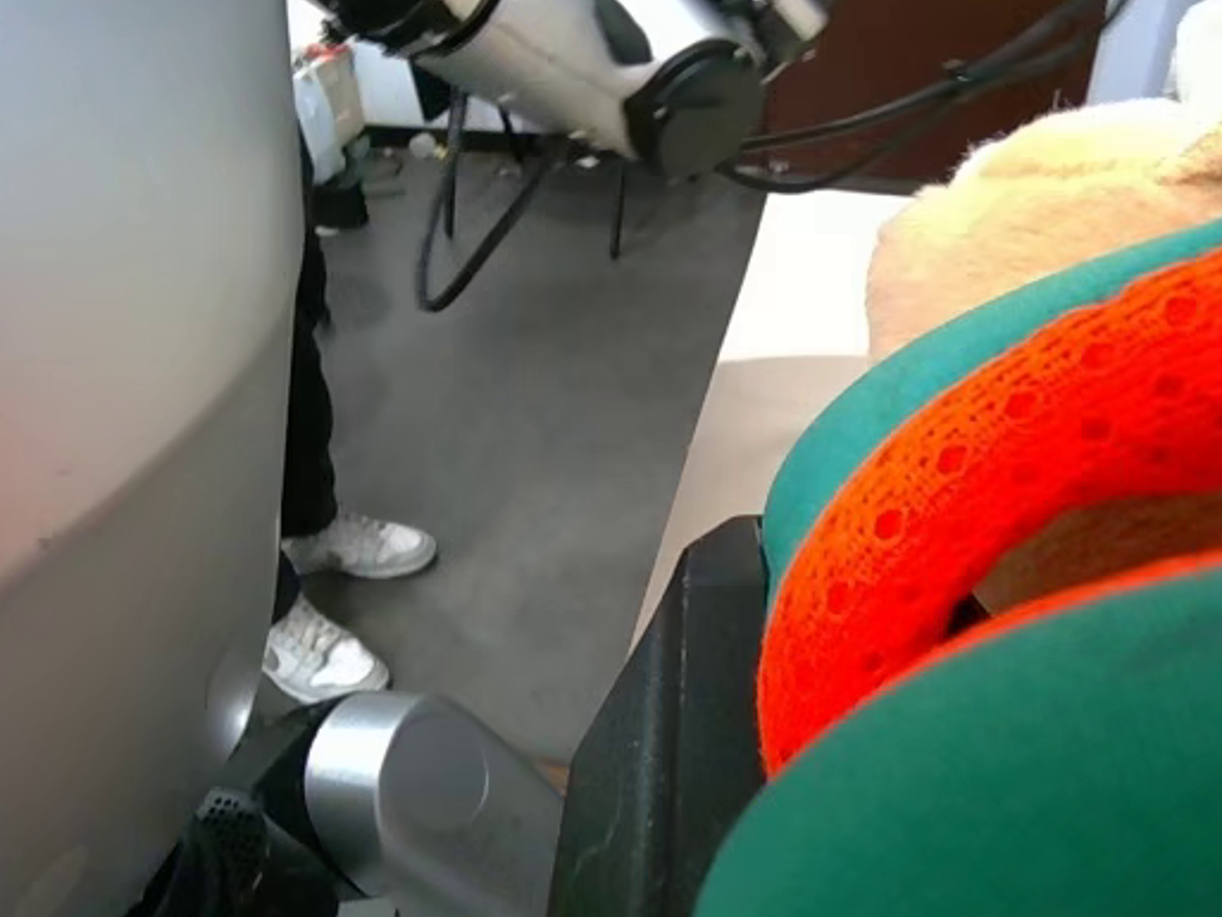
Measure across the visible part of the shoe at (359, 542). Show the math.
Physical size ≈ 8.1 cm
Edges: (357, 577), (362, 515)
Size in pixels = √((362 − 357)² + (577 − 515)²) = 62 px
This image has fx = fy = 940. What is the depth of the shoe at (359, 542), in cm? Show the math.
Depth = focal length × physical size ÷ size in pixels = 940 × 8.1 ÷ 62 = 122.8 cm
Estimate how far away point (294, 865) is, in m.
0.317
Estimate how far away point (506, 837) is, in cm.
41.1
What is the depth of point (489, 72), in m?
0.317
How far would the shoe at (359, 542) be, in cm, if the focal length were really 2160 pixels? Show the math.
Depth = focal length × physical size ÷ size in pixels = 2160 × 8.1 ÷ 62 = 282.2 cm
